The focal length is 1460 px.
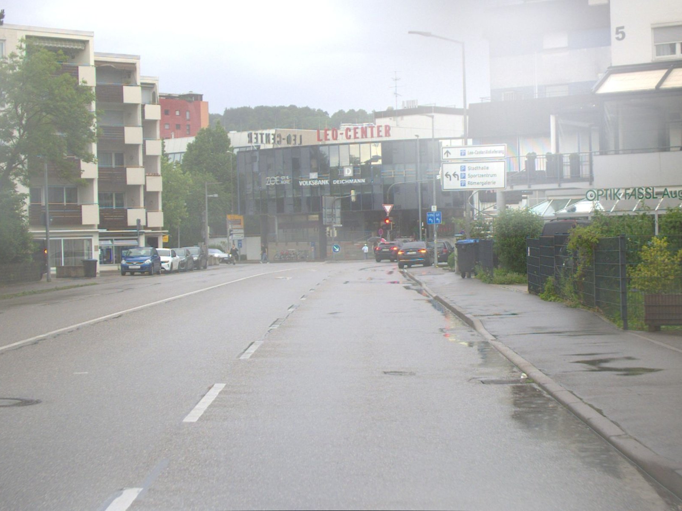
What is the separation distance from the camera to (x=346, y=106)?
5051 centimetres

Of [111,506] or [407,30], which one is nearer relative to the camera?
[111,506]

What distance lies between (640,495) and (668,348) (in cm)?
947

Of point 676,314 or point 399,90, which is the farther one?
point 399,90

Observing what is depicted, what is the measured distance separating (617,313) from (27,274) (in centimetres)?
3620

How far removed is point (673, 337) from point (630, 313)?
94.2 inches

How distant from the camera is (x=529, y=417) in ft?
163

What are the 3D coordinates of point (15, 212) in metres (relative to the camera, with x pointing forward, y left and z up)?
(54.45, 12.14, 1.59)

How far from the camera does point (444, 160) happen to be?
50.7 m

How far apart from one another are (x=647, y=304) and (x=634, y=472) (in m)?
14.0

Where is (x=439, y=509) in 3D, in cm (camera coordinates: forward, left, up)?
(807, -54, -139)

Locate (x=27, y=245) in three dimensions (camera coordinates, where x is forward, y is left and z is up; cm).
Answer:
(5637, 1210, 37)

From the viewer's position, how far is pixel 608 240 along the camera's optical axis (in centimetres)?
2378

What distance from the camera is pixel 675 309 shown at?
2115 cm

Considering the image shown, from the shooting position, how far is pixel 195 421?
462 inches

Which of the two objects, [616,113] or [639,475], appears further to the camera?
[616,113]

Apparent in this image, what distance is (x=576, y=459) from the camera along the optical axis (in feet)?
32.4

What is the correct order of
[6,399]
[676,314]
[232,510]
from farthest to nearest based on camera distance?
[676,314], [6,399], [232,510]

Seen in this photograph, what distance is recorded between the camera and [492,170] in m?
50.0

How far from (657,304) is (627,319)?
190 cm

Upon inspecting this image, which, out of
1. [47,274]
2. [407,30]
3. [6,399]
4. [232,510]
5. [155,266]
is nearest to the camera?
[232,510]

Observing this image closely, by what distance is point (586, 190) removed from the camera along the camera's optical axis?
6144 centimetres

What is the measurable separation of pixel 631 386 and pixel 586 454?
3.56m
